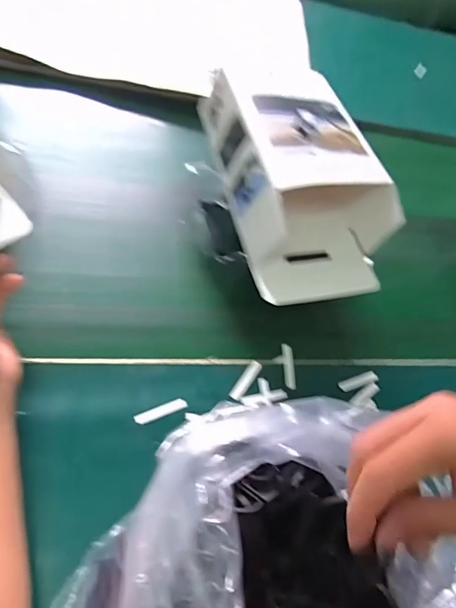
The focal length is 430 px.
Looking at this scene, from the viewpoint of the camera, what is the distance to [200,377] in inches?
16.41

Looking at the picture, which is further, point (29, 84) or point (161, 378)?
point (29, 84)

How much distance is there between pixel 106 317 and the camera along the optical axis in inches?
18.61

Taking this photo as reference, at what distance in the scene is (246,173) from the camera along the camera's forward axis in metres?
0.411

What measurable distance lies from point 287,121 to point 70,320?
30.4 centimetres

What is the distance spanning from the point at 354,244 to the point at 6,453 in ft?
1.219

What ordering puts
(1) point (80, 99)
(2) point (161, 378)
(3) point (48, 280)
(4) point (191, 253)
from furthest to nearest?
(1) point (80, 99) → (4) point (191, 253) → (3) point (48, 280) → (2) point (161, 378)

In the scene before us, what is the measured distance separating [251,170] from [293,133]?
5.7cm

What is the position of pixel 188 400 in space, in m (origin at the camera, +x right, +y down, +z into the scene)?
(-0.037, 0.091, 0.403)

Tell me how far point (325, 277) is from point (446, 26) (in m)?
1.526

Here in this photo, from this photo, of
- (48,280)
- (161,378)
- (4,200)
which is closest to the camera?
(4,200)

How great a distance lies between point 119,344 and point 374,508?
335 millimetres

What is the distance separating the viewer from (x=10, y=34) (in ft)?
1.809

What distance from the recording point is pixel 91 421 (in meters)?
0.367

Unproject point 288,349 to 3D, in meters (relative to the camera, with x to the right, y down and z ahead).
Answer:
(0.063, 0.048, 0.450)

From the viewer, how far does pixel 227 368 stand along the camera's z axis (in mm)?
427

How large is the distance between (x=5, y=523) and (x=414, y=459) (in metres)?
0.260

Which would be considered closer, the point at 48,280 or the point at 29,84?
the point at 48,280

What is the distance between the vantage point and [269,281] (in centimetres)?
40.9

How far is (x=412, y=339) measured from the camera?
0.768 metres

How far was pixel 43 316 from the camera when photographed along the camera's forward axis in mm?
442

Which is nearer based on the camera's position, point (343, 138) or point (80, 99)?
point (343, 138)

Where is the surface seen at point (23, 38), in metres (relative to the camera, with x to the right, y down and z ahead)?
(-0.267, -0.347, 0.557)
